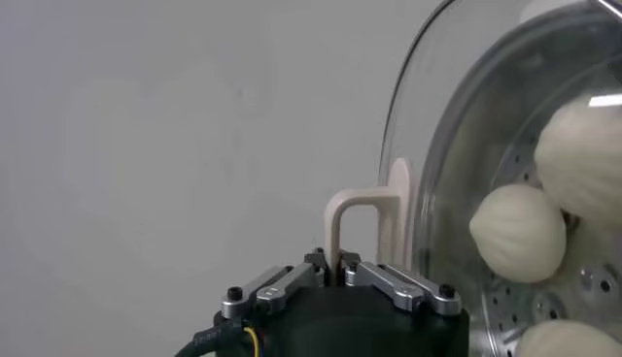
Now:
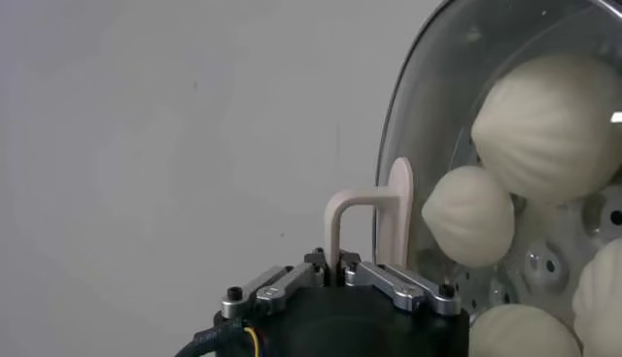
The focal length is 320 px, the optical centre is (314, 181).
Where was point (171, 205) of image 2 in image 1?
[210, 202]
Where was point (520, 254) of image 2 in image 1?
[570, 272]
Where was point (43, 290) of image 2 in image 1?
[85, 275]
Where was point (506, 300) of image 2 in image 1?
[552, 315]
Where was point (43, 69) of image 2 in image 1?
[101, 68]
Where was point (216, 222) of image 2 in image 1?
[251, 222]
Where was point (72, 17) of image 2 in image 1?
[131, 22]
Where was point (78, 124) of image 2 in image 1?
[128, 121]
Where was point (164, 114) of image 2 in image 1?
[209, 116]
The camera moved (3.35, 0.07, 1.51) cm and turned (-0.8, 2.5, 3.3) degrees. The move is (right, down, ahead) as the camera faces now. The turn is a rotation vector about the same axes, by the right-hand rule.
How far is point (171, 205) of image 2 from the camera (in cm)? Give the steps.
Match in image 1: (210, 202)
Lens distortion: small
Without the rotation = (210, 202) rotated by (0.8, -2.5, -3.3) degrees = (196, 204)
Shift in x = 196 - 171 = 25 px
Pixels from centre = 196 - 314 = -118 px
Depth = (focal length · move right - pixels from centre · move ahead) / shift = (320 · 3.35 - (-118) · 1.51) / 25 = (1072 - (-178.18)) / 25 = 1250.18 / 25 = 50.0 cm
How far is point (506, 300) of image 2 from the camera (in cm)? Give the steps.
Match in image 1: (552, 315)
Lens distortion: small
Without the rotation = (552, 315) rotated by (0.8, -2.5, -3.3) degrees = (537, 293)
Shift in x = 537 - 506 = 31 px
Pixels from centre = 537 - 314 = 223 px
Depth = (focal length · move right - pixels from centre · move ahead) / shift = (320 · 3.35 - 223 · 1.51) / 31 = (1072 - 336.73) / 31 = 735.27 / 31 = 23.7 cm
